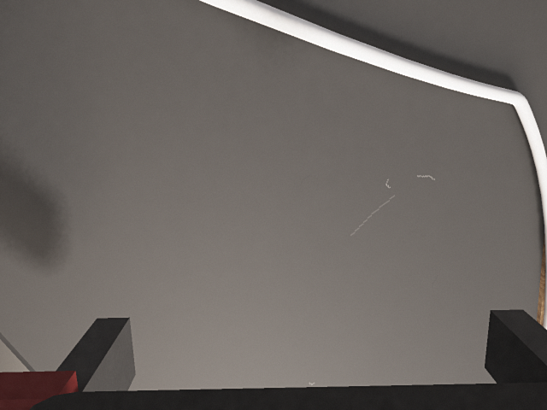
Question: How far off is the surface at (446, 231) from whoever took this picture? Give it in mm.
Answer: The camera is 232 mm from the surface at (446, 231).

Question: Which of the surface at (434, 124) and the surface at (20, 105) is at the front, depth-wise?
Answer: The nearer one is the surface at (20, 105).

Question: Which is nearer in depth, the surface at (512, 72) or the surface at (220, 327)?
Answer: That's the surface at (220, 327).

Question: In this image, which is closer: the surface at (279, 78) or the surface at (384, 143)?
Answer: The surface at (279, 78) is in front.

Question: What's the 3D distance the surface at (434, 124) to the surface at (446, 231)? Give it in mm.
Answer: approx 60 mm

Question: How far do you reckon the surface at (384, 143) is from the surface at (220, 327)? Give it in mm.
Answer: Close to 104 mm.

